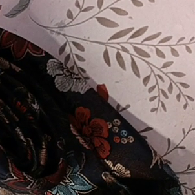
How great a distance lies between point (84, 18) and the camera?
0.110 m

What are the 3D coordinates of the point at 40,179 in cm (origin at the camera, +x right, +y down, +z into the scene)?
(-2.3, 3.3, 8.2)

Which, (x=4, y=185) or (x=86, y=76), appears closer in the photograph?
(x=4, y=185)

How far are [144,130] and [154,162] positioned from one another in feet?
0.048

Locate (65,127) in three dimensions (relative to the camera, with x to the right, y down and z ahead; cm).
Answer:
(-1.5, 1.4, 10.3)

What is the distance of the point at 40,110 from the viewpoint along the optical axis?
10.5 cm

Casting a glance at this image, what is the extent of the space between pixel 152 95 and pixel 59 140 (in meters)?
0.047

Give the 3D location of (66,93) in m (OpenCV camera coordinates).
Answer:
(-0.015, -0.002, 0.106)

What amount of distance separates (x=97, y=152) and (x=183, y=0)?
0.078 m

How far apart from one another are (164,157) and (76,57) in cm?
6.5

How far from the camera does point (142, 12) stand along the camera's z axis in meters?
0.095

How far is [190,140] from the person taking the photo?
0.279ft

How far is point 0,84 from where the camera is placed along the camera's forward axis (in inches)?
4.15

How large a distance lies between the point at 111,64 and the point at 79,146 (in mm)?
41

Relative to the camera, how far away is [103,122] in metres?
0.099

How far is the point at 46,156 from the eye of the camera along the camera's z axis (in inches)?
3.79

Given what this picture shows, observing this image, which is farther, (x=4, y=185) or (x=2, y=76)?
(x=2, y=76)

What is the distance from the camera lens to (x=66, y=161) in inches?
3.87

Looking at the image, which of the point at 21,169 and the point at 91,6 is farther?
the point at 91,6

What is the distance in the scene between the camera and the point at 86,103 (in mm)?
103

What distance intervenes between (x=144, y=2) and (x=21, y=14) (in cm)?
8.4
